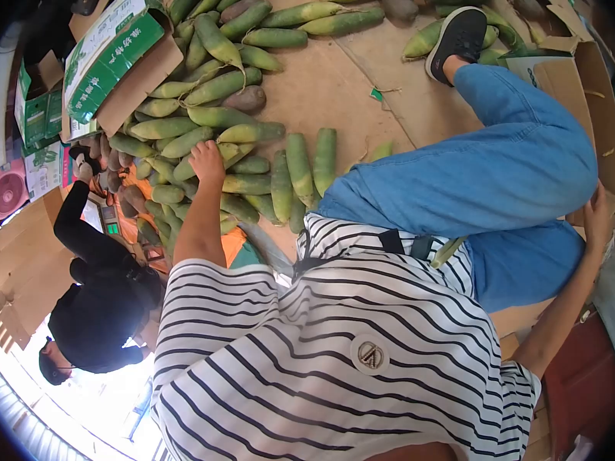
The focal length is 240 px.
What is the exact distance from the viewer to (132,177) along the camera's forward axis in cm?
82.6

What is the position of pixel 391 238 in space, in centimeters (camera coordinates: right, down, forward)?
(10.1, 1.0, 27.2)

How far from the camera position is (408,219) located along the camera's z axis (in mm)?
280

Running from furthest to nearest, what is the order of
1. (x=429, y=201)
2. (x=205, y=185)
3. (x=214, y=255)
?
(x=205, y=185) → (x=214, y=255) → (x=429, y=201)

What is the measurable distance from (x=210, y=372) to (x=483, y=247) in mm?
454

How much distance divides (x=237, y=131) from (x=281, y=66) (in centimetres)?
21.4

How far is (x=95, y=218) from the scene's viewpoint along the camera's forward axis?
3.051 ft

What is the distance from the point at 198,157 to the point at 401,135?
1.705ft

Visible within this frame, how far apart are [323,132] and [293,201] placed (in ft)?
0.697

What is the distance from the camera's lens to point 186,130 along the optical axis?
0.544m

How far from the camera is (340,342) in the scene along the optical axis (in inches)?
5.95

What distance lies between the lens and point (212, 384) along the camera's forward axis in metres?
0.123

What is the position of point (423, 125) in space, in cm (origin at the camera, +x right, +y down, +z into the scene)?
(30.7, -27.6, 52.8)

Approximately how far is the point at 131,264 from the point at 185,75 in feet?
2.372

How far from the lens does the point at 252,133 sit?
56.0 centimetres

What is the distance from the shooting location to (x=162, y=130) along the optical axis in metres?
0.529

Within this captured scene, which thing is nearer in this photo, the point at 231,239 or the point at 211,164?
the point at 211,164

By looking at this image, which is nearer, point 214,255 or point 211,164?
point 214,255

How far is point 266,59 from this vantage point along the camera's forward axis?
49.5 cm

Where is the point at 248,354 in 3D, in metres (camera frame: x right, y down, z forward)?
(-0.040, 0.085, 0.142)

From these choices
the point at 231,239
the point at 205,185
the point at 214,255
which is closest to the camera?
the point at 214,255

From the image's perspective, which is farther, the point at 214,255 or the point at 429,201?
the point at 214,255

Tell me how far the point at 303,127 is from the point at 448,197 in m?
0.480
